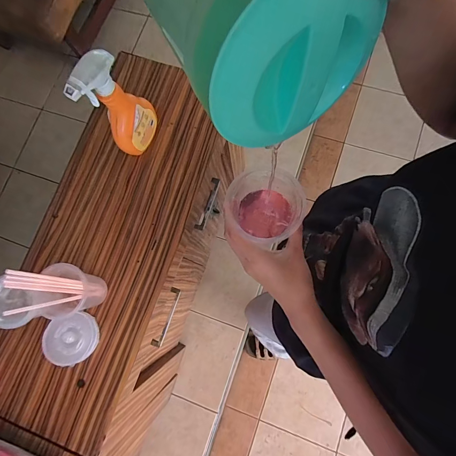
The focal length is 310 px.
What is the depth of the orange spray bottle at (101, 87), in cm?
55.9
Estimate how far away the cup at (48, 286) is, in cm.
53.9
